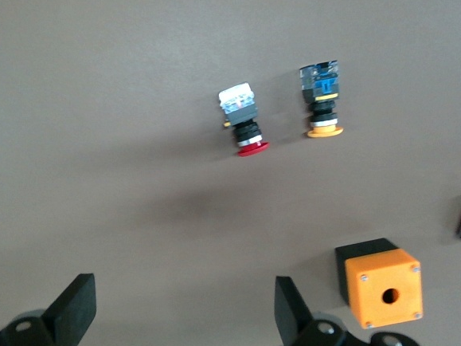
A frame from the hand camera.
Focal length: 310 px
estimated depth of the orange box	35.5 centimeters
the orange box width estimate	9.3 centimeters
